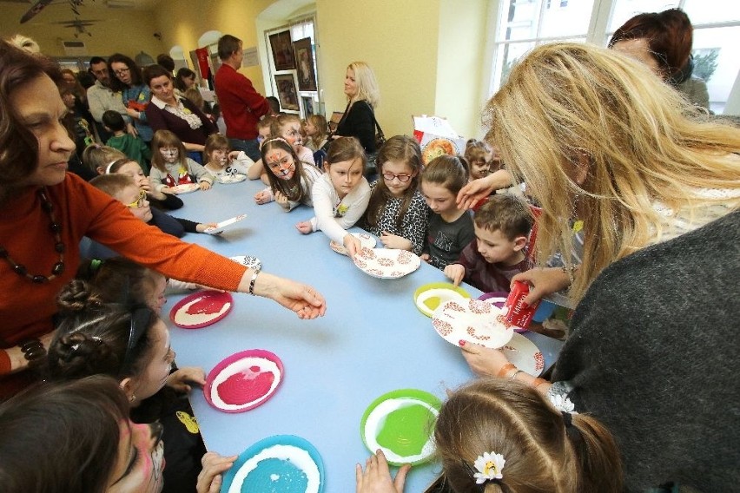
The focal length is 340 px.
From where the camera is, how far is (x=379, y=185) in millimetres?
2205

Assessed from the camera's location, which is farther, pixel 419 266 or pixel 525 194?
pixel 419 266

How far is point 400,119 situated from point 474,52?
1.04 metres

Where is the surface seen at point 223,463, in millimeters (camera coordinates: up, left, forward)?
(-508, 343, 785)

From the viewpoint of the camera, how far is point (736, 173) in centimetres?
60

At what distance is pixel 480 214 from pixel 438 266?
1.70 feet

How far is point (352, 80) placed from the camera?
11.2 feet

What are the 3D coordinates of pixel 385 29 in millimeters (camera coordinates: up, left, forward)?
(2485, -174, 3844)

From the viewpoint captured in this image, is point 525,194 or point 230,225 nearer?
point 525,194

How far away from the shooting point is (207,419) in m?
0.92

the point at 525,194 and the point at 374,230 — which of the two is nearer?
the point at 525,194

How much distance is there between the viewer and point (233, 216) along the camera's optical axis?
2281mm

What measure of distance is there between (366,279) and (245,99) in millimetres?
3242

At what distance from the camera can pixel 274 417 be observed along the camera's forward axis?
909mm

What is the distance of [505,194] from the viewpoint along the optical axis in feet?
5.06

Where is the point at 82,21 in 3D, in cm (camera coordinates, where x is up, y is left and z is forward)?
(608, 774, 904)

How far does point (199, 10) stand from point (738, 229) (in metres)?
10.7

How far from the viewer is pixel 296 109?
696cm

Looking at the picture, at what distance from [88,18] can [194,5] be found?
12.7 ft

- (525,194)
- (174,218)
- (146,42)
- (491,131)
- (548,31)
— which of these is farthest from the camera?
(146,42)

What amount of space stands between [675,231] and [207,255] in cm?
129

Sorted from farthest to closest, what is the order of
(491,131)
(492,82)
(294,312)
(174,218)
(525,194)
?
(492,82)
(174,218)
(294,312)
(525,194)
(491,131)

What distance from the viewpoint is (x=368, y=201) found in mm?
2186
